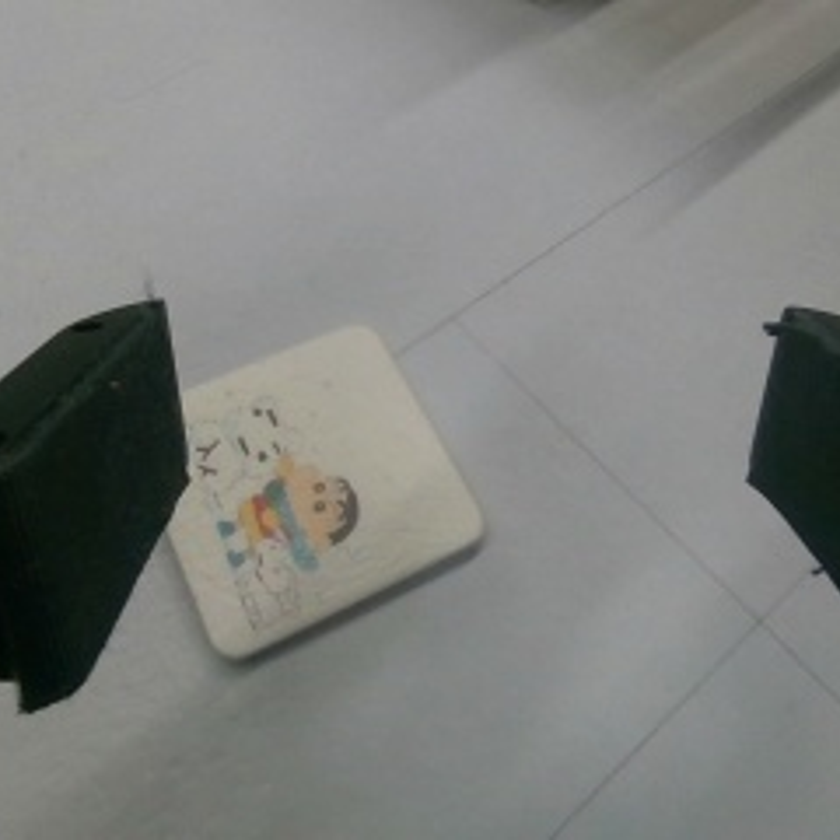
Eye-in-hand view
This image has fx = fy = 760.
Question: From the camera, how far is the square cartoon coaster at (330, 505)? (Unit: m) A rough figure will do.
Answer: 0.15 metres

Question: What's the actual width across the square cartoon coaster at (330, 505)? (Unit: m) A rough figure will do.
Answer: 0.06 metres

